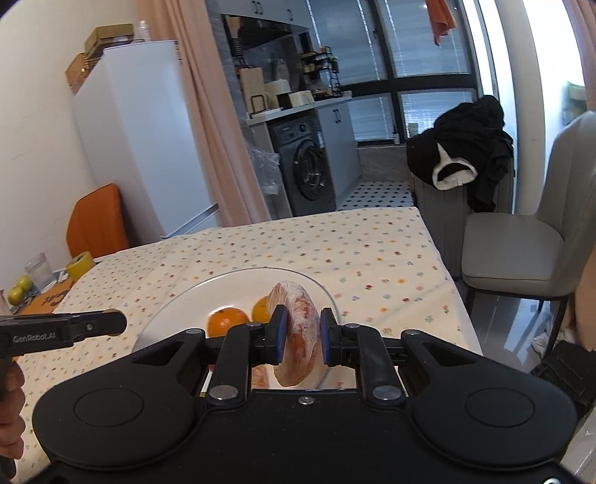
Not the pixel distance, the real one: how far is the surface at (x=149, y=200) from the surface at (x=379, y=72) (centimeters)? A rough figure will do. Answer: Around 229 centimetres, point to point.
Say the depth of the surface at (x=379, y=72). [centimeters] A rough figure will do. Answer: It's about 217 centimetres away.
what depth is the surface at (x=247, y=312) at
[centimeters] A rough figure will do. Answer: Roughly 28 centimetres.
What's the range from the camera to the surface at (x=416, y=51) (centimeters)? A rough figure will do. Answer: That's 187 centimetres.
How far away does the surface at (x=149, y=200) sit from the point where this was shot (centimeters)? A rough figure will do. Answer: It's roughly 95 centimetres from the lens.
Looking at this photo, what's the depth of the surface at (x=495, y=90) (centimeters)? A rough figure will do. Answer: Maybe 115 centimetres.
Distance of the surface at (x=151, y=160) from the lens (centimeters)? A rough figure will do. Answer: Its depth is about 93 centimetres.
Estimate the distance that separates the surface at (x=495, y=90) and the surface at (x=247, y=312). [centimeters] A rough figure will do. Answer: Roughly 176 centimetres.
